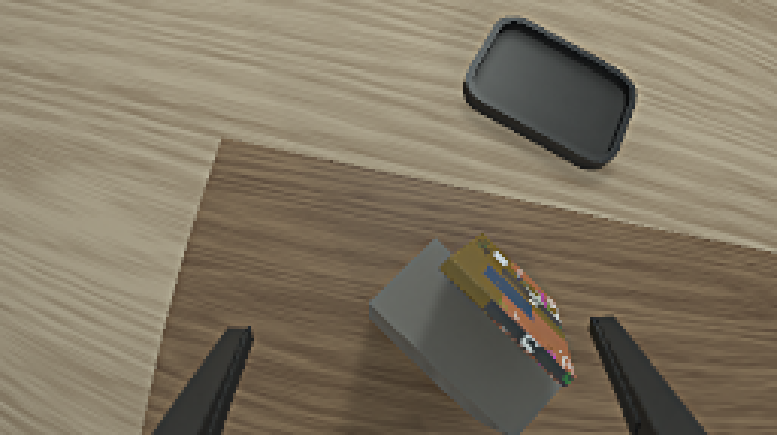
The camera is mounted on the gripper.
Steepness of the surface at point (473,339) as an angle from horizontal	0°
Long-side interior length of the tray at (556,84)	84 millimetres
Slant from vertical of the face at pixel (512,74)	90°
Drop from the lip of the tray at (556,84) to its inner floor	8 millimetres
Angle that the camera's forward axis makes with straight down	16°
